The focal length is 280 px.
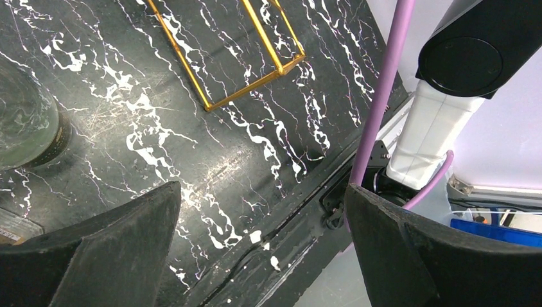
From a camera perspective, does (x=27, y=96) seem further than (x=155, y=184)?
No

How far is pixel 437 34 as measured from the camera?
0.689 feet

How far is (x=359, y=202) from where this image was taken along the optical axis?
12.9 cm

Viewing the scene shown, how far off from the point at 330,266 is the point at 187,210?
28.7 centimetres

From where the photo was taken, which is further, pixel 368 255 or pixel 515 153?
pixel 515 153

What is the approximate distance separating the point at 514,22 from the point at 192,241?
395mm

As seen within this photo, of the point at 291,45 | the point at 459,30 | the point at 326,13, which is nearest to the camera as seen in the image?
the point at 459,30

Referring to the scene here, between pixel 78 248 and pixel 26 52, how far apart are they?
34.9 cm

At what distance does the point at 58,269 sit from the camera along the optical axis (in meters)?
0.059

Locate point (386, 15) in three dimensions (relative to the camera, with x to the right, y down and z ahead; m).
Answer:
(0.243, -0.290, 0.586)

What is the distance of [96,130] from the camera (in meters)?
0.330

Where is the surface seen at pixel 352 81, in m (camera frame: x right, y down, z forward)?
(0.162, -0.143, 0.551)

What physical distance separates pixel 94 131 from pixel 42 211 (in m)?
0.104

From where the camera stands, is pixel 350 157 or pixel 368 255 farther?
pixel 350 157

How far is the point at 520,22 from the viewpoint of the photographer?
0.177 meters

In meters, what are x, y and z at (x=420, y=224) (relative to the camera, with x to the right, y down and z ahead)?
(0.048, 0.023, 0.089)

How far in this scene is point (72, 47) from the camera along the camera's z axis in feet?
1.051

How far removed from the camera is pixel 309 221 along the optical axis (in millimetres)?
489

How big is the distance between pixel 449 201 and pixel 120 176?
752mm

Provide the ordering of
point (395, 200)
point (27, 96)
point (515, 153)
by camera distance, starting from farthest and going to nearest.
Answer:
point (515, 153), point (395, 200), point (27, 96)

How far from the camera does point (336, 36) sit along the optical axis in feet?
1.747

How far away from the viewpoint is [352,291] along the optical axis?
0.533 meters

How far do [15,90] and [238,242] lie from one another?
1.077 ft
